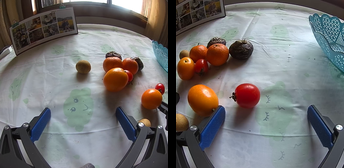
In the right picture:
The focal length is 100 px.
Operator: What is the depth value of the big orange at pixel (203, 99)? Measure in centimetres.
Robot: Around 8.8 centimetres
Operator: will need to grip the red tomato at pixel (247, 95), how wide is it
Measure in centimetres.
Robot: Around 2.8 centimetres
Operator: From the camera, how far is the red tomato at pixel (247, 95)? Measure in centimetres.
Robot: Around 10.1 centimetres
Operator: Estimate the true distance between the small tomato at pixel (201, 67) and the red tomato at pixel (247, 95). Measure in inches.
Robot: Around 3.7 inches
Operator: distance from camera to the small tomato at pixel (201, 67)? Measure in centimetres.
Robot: Around 13.3 centimetres
